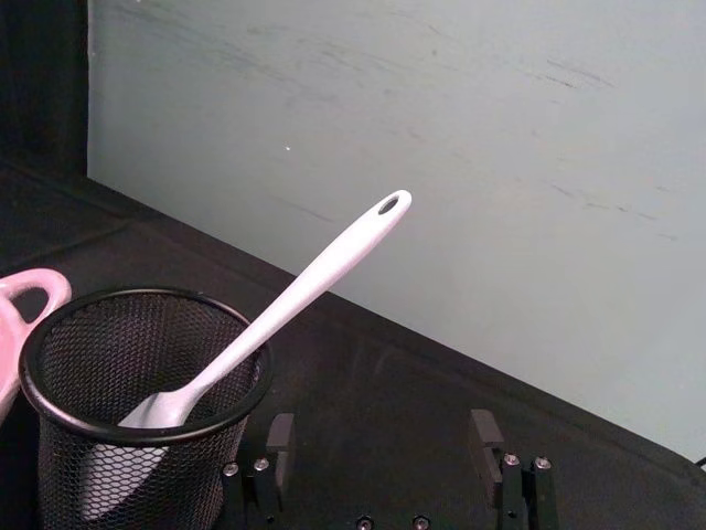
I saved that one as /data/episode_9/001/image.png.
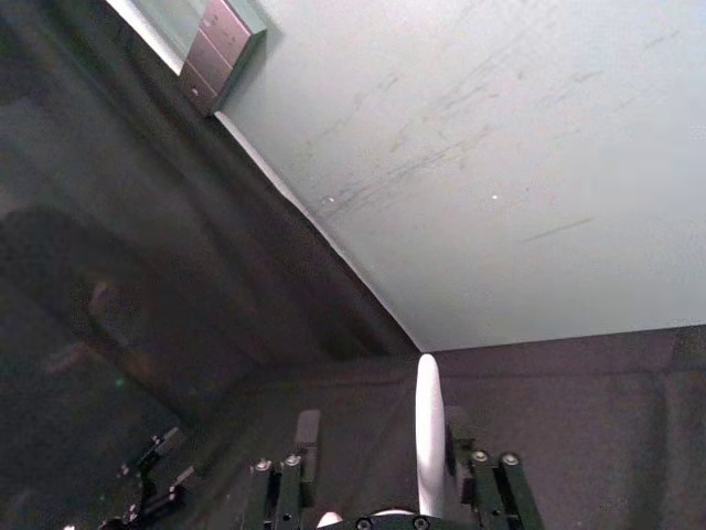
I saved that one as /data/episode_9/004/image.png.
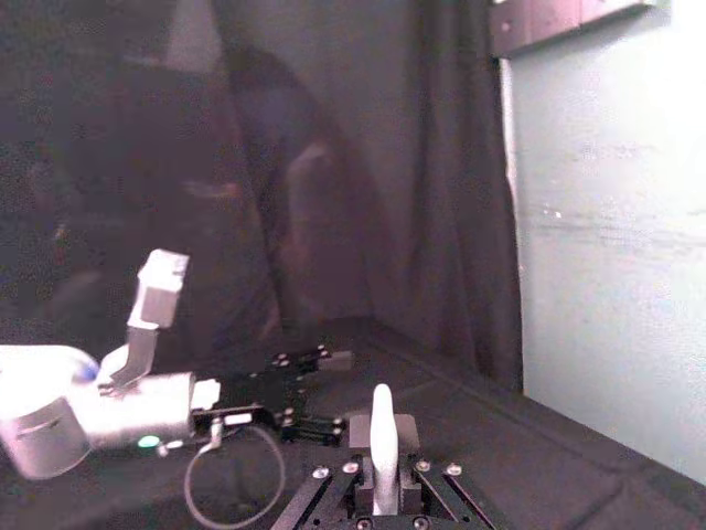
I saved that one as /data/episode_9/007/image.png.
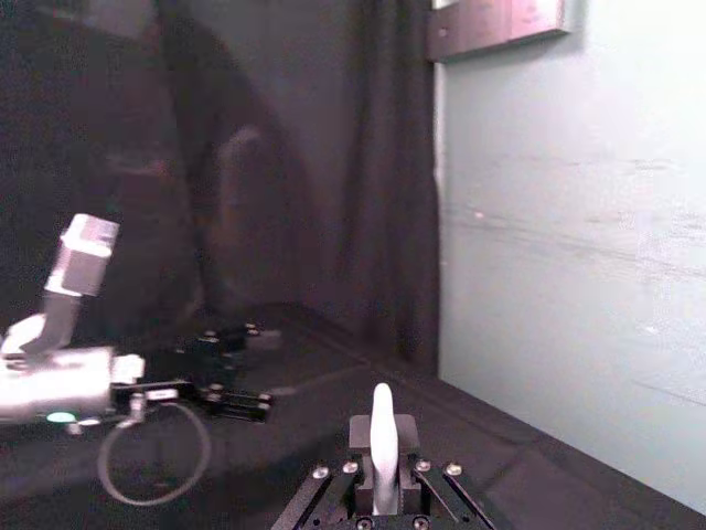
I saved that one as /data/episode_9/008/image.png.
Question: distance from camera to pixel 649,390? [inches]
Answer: 26.4 inches

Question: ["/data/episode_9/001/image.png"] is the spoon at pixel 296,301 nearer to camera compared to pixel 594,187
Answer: yes

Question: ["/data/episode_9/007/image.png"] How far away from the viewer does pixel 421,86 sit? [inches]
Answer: 32.7 inches

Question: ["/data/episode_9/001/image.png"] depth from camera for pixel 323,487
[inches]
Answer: 10.6 inches

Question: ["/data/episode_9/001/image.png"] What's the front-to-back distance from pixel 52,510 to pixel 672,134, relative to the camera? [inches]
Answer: 15.7 inches

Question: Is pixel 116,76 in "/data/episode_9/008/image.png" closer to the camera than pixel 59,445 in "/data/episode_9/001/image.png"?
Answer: no

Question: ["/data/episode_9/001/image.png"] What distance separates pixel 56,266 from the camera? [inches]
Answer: 13.9 inches

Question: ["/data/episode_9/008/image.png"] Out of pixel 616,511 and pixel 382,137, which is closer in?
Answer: pixel 616,511

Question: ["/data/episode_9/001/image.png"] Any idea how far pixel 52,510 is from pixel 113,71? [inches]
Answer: 32.9 inches

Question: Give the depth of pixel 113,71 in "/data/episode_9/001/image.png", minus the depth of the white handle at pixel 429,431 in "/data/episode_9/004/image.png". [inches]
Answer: 24.7 inches

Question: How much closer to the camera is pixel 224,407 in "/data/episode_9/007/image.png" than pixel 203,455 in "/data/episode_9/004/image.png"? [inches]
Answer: 14.7 inches

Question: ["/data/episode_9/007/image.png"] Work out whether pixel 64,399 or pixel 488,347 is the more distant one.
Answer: pixel 488,347

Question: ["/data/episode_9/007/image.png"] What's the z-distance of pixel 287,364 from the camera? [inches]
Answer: 17.1 inches

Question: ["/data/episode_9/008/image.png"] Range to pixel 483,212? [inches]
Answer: 33.8 inches

